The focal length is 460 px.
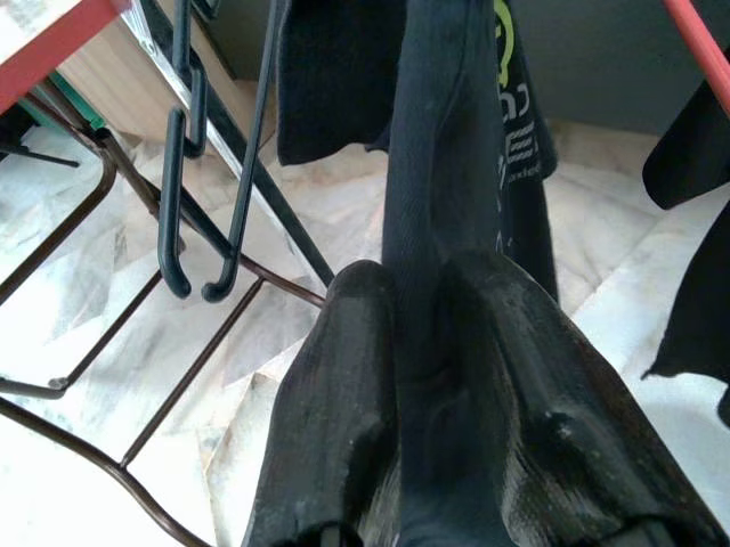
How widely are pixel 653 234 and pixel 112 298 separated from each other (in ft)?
4.065

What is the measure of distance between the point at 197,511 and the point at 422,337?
0.885 m

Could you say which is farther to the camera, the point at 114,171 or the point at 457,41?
the point at 114,171

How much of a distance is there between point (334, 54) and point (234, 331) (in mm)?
899

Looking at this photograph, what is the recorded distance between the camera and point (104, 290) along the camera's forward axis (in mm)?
1208

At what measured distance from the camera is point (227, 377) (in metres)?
0.938

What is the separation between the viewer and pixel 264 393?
0.892m

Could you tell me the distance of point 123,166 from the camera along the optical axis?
0.713m

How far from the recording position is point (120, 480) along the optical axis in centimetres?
74.6

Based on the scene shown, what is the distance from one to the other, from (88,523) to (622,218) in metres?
1.163

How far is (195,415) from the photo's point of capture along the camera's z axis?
2.993 ft

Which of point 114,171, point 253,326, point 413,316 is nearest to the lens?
point 413,316

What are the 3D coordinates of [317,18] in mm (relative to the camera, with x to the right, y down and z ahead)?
(-15, -81, 150)

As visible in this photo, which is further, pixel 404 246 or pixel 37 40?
pixel 37 40

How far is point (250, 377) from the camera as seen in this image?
36.30 inches

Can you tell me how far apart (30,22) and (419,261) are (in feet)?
1.084

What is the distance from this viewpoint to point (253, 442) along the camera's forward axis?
844 mm

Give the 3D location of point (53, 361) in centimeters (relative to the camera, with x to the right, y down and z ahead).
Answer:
(-76.6, 24.1, 112.0)

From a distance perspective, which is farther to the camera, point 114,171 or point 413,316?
point 114,171

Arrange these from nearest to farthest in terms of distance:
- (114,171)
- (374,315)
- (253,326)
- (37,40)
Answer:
(374,315) → (37,40) → (114,171) → (253,326)

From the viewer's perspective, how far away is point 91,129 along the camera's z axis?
65.0 centimetres

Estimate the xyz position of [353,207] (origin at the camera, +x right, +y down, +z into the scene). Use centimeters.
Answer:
(-2.6, -13.4, 108.6)

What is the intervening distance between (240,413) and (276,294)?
26.1 centimetres
